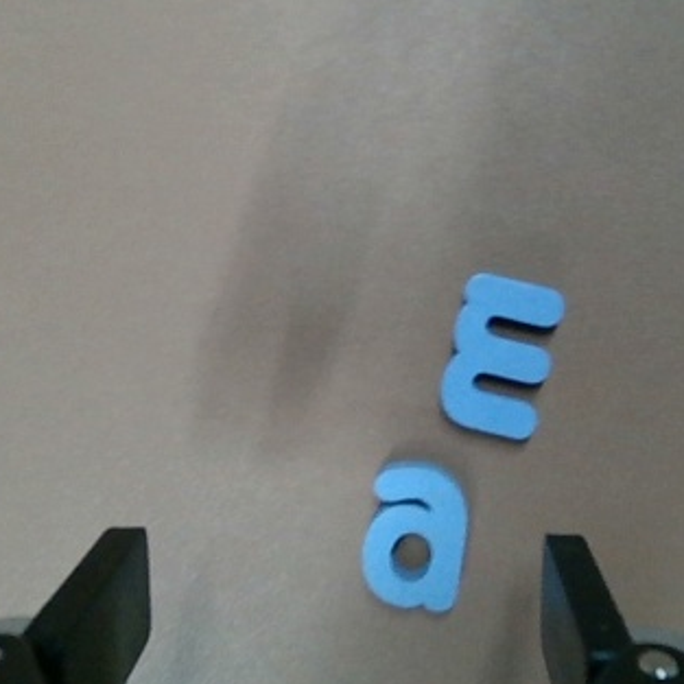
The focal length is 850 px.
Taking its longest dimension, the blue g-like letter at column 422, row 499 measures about 3.5 cm.
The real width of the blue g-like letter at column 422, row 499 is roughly 2.2 cm.
